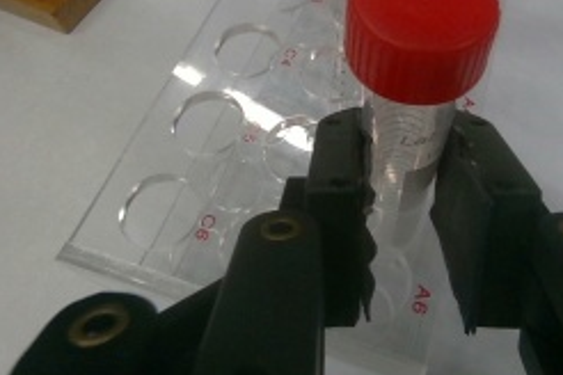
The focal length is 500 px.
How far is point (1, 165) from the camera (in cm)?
19.1
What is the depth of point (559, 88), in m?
0.215
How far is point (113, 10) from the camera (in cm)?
23.3
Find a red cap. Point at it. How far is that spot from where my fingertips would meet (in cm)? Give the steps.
Where the fingertips would meet: pixel (390, 154), depth: about 11.2 cm
Red cap: pixel (424, 5), depth: about 5.4 cm
Forward = object depth - fingertip depth = 5.4 - 11.2 = -5.8 cm
Right of the fingertips: about -0.1 cm
Down from the fingertips: about -2.0 cm
Straight-line distance = sqrt(forward^2 + right^2 + down^2) = sqrt((-5.8)^2 + (-0.1)^2 + (-2.0)^2) = 6.1 cm
